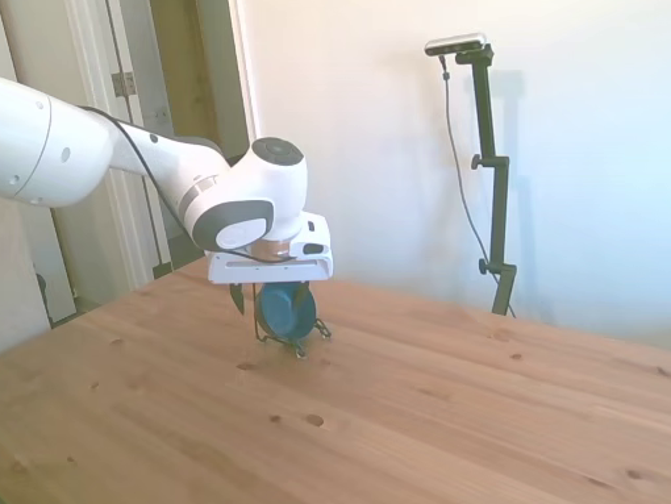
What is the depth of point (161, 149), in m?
0.68
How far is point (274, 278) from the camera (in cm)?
82.2
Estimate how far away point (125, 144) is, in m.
0.64
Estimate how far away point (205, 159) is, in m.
0.70
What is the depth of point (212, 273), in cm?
80.1
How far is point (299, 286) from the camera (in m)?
0.85
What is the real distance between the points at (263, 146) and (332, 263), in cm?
23.5
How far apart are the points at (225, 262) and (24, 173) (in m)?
0.37
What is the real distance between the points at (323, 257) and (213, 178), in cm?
22.2
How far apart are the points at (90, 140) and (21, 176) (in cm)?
7.2
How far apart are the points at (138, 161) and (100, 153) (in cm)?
15.1
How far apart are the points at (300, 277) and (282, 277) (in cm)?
2.9
